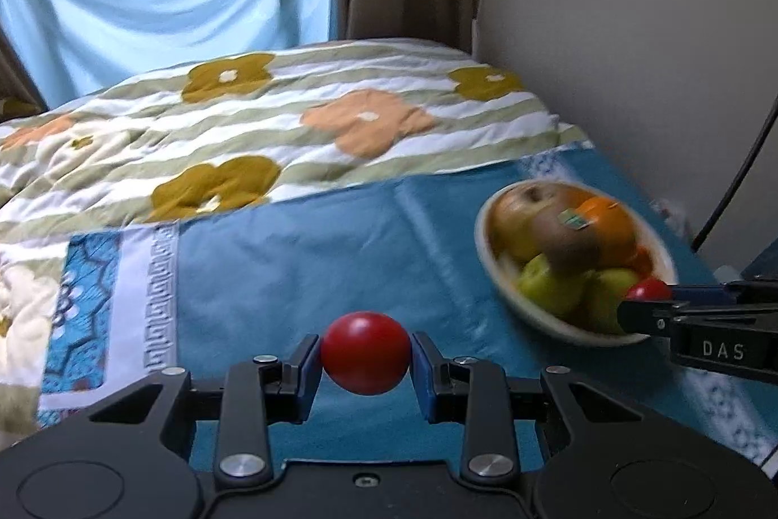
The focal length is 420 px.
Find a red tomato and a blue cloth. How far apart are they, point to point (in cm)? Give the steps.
Red tomato: pixel (366, 350), depth ≈ 13.6 cm
Blue cloth: pixel (96, 5), depth ≈ 109.9 cm
Difference in the image plane ≈ 133.7 cm
Depth difference = 109.9 − 13.6 = 96.3 cm
Distance = √(difference in the image plane² + depth difference²) = √(133.7² + 96.3²) = 164.8 cm
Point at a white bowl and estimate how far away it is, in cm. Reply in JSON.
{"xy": [516, 301], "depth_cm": 30.3}
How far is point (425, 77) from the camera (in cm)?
110.1
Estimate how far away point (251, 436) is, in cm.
7.1
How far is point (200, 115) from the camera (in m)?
0.96
